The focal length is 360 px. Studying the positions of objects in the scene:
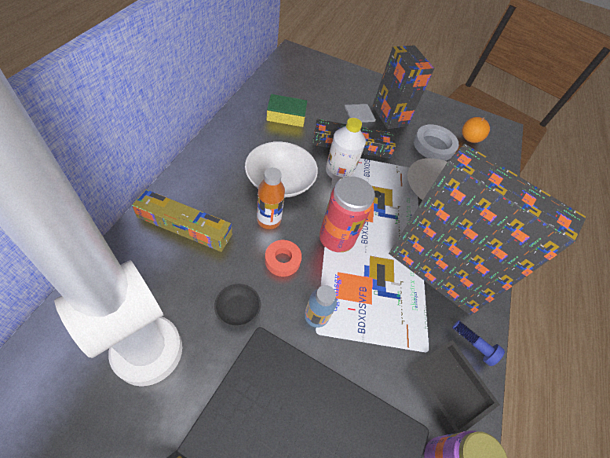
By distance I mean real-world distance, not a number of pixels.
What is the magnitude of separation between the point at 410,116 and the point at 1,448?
100.1cm

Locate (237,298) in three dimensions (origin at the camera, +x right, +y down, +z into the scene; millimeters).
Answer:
(-118, 120, 629)

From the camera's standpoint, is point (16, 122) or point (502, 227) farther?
point (502, 227)

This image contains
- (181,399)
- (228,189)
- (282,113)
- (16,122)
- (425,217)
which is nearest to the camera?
(16,122)

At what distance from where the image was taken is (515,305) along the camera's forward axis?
5.328 ft

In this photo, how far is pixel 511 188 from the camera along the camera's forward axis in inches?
19.56

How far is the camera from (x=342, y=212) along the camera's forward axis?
60.5 cm

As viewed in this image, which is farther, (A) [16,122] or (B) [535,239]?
(B) [535,239]

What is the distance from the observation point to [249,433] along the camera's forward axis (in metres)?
0.511

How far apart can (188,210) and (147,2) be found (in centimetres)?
34.8

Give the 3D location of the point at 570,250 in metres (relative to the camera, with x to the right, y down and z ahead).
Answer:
(1.361, 0.108, 1.848)

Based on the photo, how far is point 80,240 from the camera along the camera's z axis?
309 mm

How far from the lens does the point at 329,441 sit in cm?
51.8

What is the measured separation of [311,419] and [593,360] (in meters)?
1.593

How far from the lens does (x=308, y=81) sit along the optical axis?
40.00 inches

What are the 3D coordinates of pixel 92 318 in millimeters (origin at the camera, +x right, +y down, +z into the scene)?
(-217, 91, 368)

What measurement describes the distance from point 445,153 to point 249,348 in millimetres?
652

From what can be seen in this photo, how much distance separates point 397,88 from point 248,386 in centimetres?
72.8

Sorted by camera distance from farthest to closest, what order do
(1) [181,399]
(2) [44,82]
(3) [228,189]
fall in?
(3) [228,189] > (1) [181,399] > (2) [44,82]

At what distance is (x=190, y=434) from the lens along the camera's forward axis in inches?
19.71

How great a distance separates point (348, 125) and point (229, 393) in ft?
1.731

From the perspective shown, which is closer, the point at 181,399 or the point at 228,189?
the point at 181,399

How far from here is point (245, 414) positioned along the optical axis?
524 millimetres
